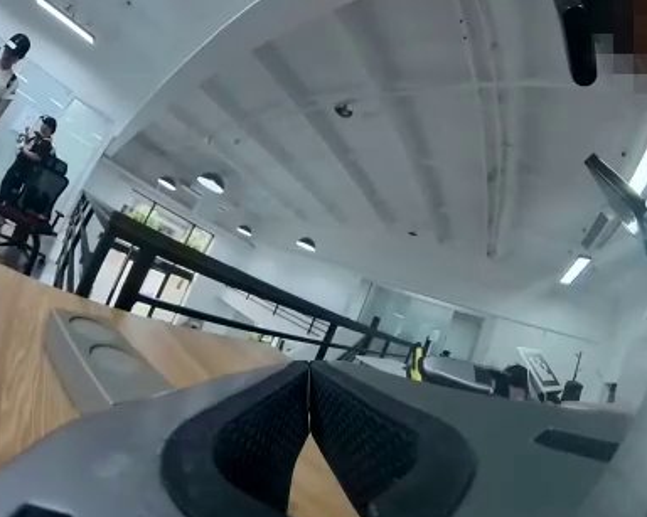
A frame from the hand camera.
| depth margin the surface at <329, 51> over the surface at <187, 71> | 0.9 meters |
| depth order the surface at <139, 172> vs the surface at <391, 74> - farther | the surface at <139, 172> |
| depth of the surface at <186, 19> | 2.2 meters |
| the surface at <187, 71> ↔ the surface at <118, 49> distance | 3.5 meters |
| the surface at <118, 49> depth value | 2.7 meters |
